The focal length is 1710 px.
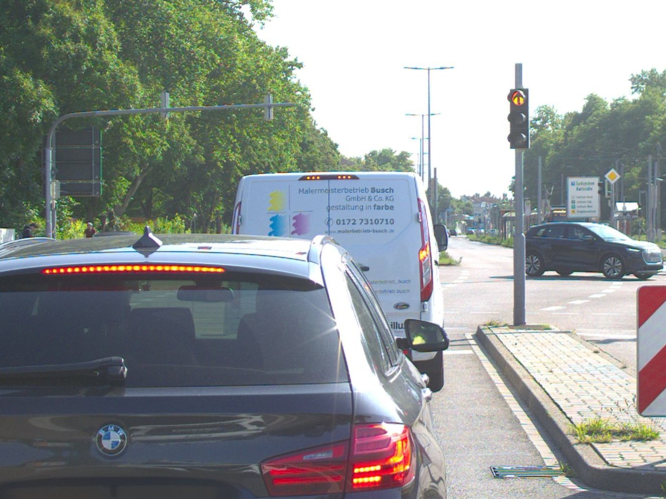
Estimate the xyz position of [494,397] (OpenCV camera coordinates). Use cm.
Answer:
(140, 128, 1486)

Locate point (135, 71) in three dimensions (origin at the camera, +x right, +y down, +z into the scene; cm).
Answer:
(-683, -614, 5957)

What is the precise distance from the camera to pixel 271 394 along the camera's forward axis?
475 cm

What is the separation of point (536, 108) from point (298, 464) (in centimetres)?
1860

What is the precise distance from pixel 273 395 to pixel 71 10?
55645 millimetres

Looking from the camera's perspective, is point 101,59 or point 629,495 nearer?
point 629,495

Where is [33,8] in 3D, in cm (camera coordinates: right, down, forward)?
(-1120, -895, 6441)

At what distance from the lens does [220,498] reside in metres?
4.59

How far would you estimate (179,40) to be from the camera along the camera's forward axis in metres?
66.5

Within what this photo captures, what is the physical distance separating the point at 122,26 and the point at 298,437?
5729cm

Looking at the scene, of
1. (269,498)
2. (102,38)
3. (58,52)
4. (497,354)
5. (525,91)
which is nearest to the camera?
(269,498)

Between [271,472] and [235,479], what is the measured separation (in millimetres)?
110

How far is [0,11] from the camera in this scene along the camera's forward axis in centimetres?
5803

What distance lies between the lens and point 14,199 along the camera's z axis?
61.4m

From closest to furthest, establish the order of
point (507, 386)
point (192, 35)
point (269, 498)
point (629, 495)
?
1. point (269, 498)
2. point (629, 495)
3. point (507, 386)
4. point (192, 35)

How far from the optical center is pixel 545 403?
1387 cm

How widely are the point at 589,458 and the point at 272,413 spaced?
6.14 m

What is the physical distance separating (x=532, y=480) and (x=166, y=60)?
57.0m

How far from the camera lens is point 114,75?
193ft

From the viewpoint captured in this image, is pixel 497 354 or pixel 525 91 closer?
pixel 497 354

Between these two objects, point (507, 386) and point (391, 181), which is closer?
point (391, 181)

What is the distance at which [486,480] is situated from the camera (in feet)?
33.4

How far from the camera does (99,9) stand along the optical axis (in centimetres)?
6020
